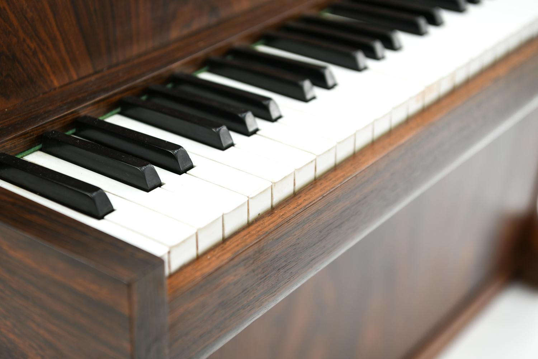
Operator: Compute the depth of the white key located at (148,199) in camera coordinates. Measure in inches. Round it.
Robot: 25 inches
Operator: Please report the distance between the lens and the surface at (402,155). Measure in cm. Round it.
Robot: 77 centimeters
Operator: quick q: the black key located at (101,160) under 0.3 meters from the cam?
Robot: no
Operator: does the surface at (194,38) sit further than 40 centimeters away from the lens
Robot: yes
